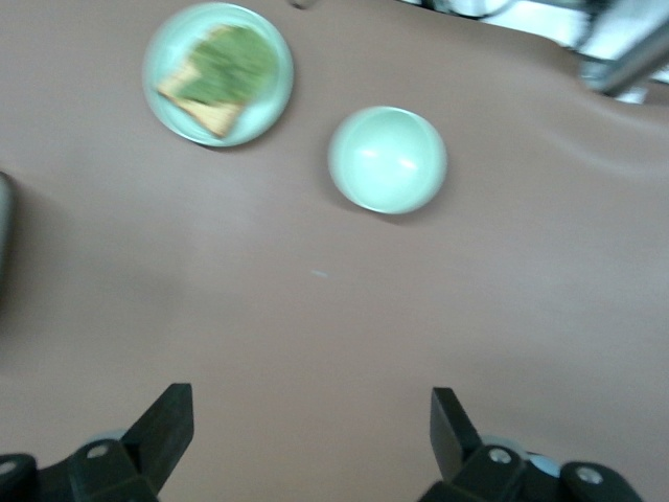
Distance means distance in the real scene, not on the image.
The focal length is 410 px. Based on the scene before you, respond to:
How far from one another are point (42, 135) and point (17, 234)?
0.498ft

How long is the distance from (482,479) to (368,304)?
468 millimetres

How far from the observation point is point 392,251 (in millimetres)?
563

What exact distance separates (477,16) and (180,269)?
552 millimetres

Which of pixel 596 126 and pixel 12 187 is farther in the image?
pixel 12 187

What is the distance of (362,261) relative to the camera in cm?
56.5

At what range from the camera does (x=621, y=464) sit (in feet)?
1.77

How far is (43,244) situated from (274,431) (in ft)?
1.43

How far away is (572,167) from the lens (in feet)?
1.81

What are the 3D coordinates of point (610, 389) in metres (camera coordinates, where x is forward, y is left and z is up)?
(0.543, -0.369, -0.181)

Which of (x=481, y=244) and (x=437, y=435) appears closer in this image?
(x=437, y=435)

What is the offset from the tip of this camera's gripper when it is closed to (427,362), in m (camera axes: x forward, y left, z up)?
(0.392, -0.133, -0.085)

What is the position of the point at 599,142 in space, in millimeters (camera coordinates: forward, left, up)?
(552, -360, 155)

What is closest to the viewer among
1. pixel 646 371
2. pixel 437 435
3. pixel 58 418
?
pixel 437 435

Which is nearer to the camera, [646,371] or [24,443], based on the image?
[646,371]

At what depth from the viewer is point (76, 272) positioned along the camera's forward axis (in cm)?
58.7

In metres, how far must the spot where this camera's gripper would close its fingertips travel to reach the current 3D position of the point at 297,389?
0.42

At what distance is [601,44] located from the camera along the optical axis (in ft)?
1.77

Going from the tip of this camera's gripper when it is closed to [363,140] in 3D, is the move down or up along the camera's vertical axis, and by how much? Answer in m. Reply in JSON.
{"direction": "up", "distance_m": 0.216}

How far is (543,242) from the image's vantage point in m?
0.55

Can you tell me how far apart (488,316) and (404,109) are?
1.018ft

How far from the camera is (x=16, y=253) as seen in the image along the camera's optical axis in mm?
593

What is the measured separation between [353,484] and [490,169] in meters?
0.47

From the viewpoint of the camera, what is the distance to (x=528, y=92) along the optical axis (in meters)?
0.56

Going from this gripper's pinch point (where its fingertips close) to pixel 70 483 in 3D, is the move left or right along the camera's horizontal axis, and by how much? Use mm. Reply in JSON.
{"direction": "left", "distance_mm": 53}

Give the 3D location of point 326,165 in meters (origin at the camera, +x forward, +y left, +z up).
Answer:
(0.571, 0.016, 0.126)

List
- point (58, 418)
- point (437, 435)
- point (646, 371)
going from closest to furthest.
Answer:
point (437, 435), point (646, 371), point (58, 418)
